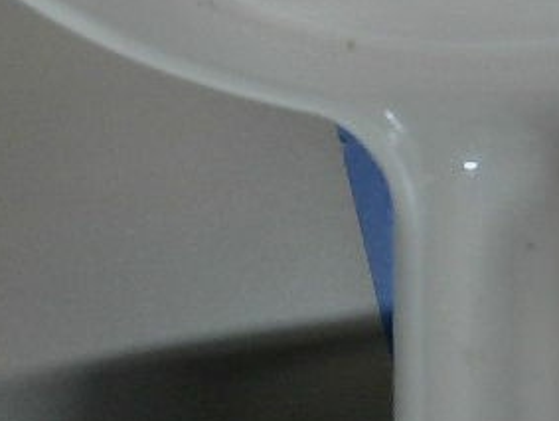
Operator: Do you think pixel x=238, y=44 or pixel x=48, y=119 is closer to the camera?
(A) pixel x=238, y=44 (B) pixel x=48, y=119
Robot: A
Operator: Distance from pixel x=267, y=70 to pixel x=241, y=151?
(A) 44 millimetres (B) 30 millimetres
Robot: A
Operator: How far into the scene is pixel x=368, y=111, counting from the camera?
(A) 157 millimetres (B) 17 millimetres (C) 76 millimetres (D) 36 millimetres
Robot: A
